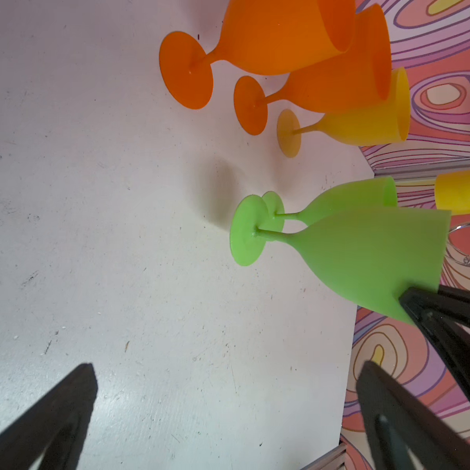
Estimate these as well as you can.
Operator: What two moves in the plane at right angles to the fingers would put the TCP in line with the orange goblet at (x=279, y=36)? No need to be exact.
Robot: 0.04 metres right, 0.12 metres up.
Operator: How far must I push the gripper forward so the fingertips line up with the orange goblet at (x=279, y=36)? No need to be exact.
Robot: 0.17 metres.
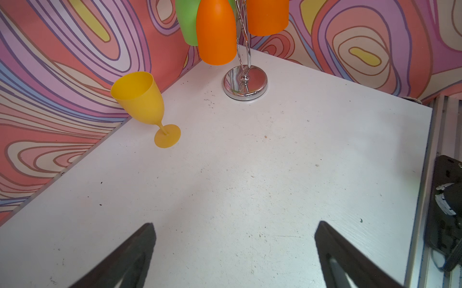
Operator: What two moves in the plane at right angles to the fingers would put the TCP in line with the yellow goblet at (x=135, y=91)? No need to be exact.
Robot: 0.21 metres left, 0.02 metres up.
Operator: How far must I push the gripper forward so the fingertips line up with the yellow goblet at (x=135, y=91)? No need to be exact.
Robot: 0.31 metres.
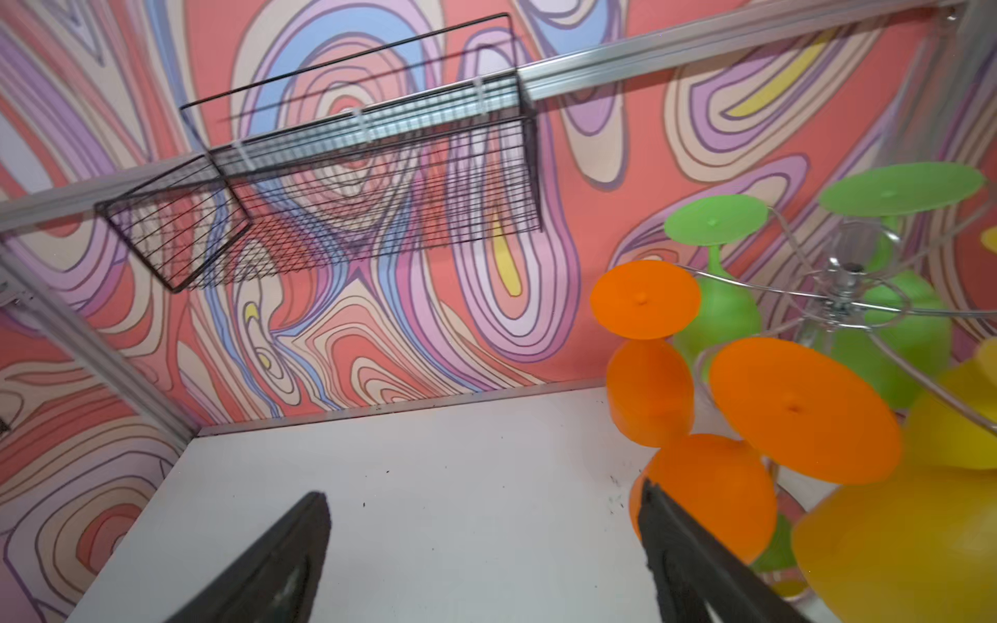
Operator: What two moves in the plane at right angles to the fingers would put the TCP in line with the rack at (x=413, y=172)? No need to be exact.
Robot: 0.08 metres left, 0.03 metres up.
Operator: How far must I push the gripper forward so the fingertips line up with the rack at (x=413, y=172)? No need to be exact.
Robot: 0.43 metres.
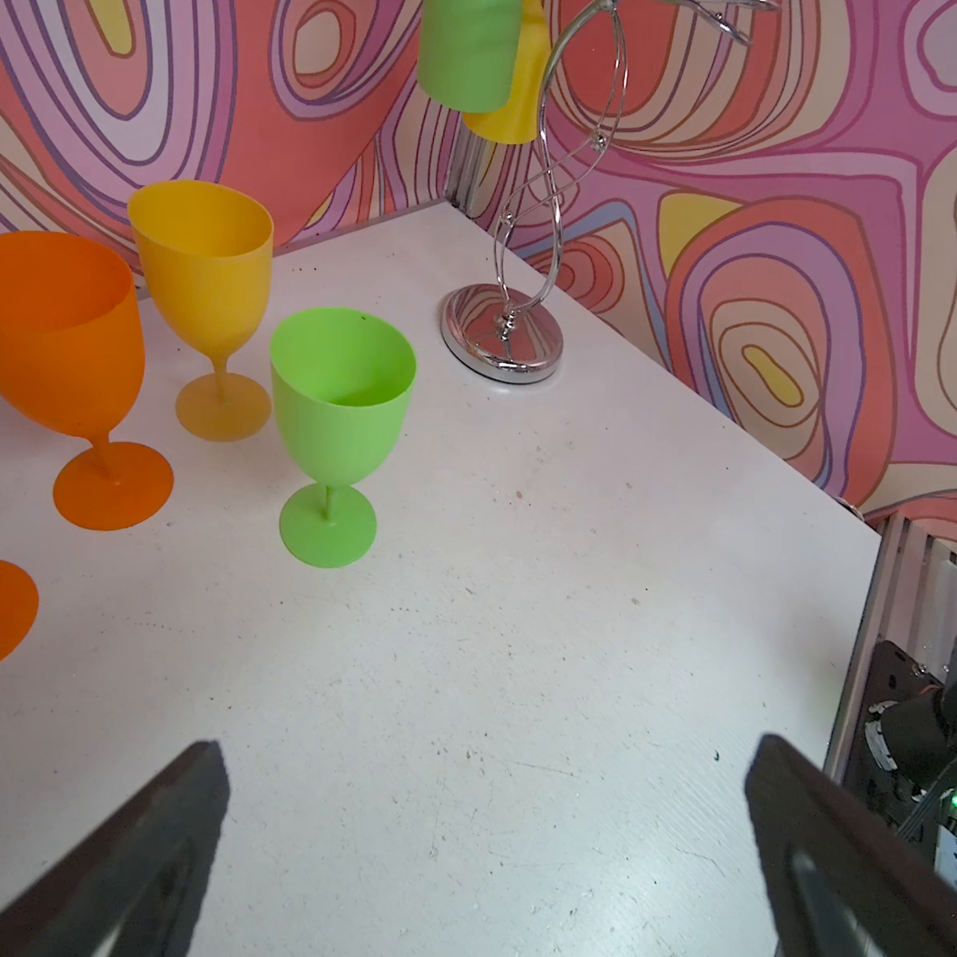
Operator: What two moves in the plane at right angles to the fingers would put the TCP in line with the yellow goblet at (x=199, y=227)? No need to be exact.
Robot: 0.19 metres left, 0.06 metres up.
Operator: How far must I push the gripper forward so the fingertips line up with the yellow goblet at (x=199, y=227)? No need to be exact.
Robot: 0.35 metres.
